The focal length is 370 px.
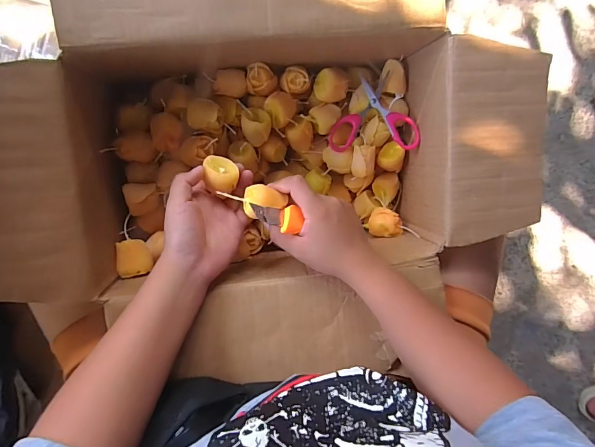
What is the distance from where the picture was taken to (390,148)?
494 mm

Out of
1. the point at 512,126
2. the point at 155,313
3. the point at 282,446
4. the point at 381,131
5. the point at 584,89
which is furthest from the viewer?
the point at 584,89

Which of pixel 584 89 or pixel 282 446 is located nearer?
pixel 282 446

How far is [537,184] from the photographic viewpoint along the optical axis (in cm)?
41.9

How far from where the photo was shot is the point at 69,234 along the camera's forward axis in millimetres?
356

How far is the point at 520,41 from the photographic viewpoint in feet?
3.303

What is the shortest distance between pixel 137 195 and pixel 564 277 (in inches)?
44.40

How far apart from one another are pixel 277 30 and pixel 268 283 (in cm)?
25.2

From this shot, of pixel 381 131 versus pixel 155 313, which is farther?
pixel 381 131

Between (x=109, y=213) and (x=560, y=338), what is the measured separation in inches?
46.77

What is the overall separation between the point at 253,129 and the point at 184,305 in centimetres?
22.2

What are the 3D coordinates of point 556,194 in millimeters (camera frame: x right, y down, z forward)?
(725, -82, 1032)

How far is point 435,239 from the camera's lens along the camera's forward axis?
443 millimetres

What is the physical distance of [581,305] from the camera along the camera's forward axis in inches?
40.89

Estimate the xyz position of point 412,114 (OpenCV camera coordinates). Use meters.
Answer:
(0.149, -0.141, 0.480)

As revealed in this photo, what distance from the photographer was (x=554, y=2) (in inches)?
40.04

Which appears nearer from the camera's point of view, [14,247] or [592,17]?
[14,247]

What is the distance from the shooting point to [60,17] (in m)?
0.327

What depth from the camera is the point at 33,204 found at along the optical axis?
0.340 meters

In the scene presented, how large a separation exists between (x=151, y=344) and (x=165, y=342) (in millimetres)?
15

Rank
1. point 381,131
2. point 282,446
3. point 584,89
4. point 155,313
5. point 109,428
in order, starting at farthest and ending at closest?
point 584,89, point 381,131, point 155,313, point 109,428, point 282,446

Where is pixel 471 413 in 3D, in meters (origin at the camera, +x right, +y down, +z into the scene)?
(0.152, 0.166, 0.323)

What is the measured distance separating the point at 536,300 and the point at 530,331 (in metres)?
0.088
